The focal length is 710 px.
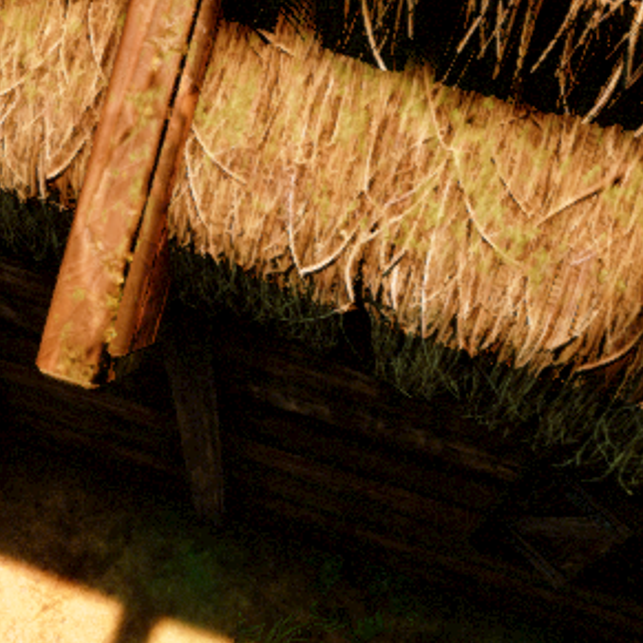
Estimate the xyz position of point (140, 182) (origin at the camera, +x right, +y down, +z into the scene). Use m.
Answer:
(-0.44, -0.34, 1.68)

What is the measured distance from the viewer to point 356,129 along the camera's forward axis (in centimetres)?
171

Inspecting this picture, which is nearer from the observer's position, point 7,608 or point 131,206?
point 131,206

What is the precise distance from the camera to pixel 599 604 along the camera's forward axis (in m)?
4.14

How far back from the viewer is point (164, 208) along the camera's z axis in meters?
1.72

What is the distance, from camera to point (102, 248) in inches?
66.8

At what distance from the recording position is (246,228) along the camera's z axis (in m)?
1.75

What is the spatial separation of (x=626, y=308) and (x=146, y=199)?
117 cm

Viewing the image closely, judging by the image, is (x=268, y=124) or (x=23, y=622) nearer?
(x=268, y=124)

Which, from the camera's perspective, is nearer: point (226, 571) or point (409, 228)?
point (409, 228)

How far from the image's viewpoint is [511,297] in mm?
1711

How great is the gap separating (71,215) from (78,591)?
3.50 m

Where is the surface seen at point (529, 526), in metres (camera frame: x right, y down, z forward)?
(1.05, 1.03, 3.65)

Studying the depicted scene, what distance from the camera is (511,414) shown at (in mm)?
2011

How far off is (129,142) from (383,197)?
626mm

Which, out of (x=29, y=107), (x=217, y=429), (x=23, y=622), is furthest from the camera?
(x=23, y=622)

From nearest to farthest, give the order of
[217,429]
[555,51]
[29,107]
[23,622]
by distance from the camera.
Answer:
[555,51] → [29,107] → [217,429] → [23,622]

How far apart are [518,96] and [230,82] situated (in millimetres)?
693

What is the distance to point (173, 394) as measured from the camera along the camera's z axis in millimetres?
3324

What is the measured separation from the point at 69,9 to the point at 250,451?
102 inches

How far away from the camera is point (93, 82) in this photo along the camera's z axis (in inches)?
68.3

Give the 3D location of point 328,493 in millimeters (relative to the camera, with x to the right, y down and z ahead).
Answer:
(32, 958, 4000)

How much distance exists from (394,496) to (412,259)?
2286 mm
